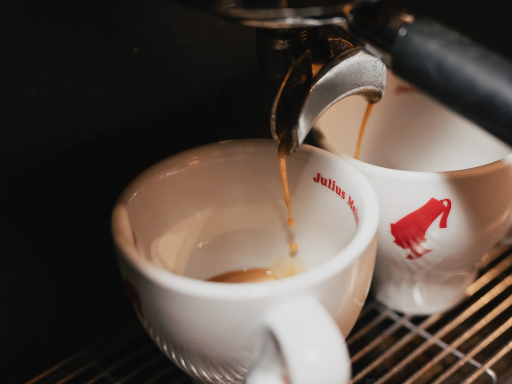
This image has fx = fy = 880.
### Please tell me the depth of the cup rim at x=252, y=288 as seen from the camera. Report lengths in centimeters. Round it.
approximately 26 centimeters

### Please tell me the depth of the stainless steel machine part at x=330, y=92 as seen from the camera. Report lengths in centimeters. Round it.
approximately 27 centimeters

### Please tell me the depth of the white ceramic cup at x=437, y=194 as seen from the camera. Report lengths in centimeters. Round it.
approximately 31 centimeters

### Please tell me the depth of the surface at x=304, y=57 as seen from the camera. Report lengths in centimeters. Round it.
approximately 27 centimeters

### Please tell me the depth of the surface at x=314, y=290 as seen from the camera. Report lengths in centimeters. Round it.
approximately 26 centimeters

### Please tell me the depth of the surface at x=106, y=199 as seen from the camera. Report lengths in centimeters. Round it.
approximately 32 centimeters

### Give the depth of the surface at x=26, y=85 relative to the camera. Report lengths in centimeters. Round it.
approximately 29 centimeters

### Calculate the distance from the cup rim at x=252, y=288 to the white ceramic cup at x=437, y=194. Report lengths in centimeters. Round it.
approximately 8 centimeters

